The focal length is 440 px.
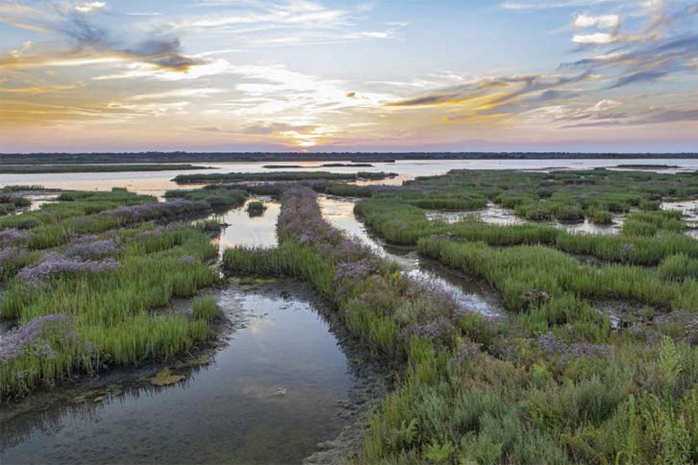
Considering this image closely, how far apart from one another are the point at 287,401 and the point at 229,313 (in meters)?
4.91

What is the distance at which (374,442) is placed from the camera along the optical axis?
513 cm

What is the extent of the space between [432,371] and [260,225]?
21566 millimetres

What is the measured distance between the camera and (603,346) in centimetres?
704

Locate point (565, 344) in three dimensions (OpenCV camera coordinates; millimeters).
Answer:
(3551, 1845, 7219)

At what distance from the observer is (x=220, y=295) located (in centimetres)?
1293

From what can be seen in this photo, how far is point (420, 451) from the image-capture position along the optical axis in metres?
5.04

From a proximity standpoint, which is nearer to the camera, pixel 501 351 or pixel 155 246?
pixel 501 351

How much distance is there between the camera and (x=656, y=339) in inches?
300

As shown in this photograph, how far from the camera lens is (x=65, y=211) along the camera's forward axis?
26062mm

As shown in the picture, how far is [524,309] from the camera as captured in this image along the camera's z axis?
427 inches

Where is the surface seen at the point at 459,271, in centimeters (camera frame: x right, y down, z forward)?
(391, 137, 1555)

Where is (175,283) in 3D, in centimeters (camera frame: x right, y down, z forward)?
(-495, 145, 1255)

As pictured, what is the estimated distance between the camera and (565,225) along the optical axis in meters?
24.5

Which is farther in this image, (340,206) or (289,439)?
(340,206)

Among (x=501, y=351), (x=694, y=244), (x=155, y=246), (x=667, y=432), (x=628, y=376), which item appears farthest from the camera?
(x=155, y=246)

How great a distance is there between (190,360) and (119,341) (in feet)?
4.38

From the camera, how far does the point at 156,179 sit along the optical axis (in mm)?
69125

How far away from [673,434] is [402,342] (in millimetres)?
4660

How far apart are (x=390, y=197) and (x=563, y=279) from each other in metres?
26.1

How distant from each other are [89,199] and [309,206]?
18.1 metres

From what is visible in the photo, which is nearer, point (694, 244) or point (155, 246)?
point (694, 244)

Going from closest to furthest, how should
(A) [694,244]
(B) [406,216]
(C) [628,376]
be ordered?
(C) [628,376], (A) [694,244], (B) [406,216]
